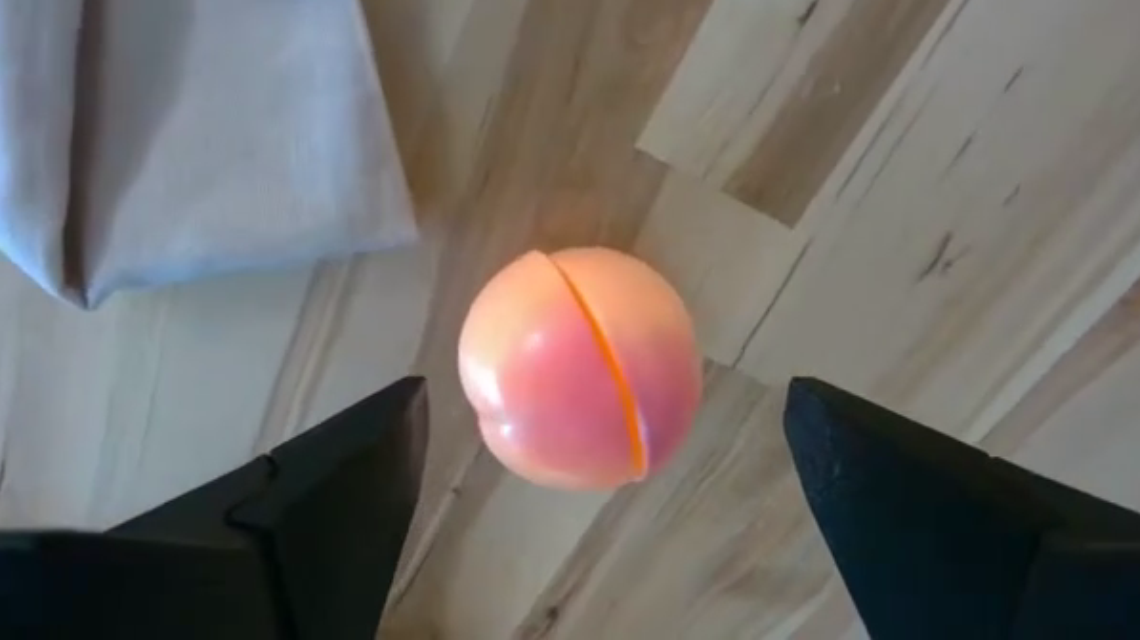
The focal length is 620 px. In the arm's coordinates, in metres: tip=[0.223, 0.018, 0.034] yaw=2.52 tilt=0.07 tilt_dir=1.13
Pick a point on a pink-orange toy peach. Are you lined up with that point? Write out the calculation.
Pink-orange toy peach: at (581, 365)
Where the gripper would land: (617, 373)
Offset right in the picture ≈ -0.007 m
Offset up in the picture ≈ 0.001 m
Picture right, in the arm's axes = (cos(yaw), sin(yaw)) = (cos(2.52), sin(2.52)) = (-0.813, 0.582)
Picture up, in the arm's axes = (-sin(yaw), cos(yaw)) = (-0.582, -0.813)
Move = offset right × picture right + offset up × picture up = -0.007 × (-0.813, 0.582) + 0.001 × (-0.582, -0.813) = (0.005, -0.005) m
Goal = tip + move = (0.223, 0.018) + (0.005, -0.005) = (0.228, 0.013) m
Length of the move = √(0.005² + (-0.005)²) = 0.007 m
Lined up (within 0.02 m)? 0.007 < 0.02, so yes
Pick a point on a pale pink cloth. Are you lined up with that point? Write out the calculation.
Pale pink cloth: at (172, 146)
Where the gripper would land: (617, 373)
Offset right in the picture ≈ -0.094 m
Offset up in the picture ≈ 0.041 m
Picture right, in the arm's axes = (cos(yaw), sin(yaw)) = (cos(2.52), sin(2.52)) = (-0.813, 0.582)
Picture up, in the arm's axes = (-sin(yaw), cos(yaw)) = (-0.582, -0.813)
Move = offset right × picture right + offset up × picture up = -0.094 × (-0.813, 0.582) + 0.041 × (-0.582, -0.813) = (0.053, -0.088) m
Goal = tip + move = (0.223, 0.018) + (0.053, -0.088) = (0.276, -0.070) m
Length of the move = √(0.053² + (-0.088)²) = 0.103 m
Lined up (within 0.02 m)? 0.103 ≥ 0.02, so no
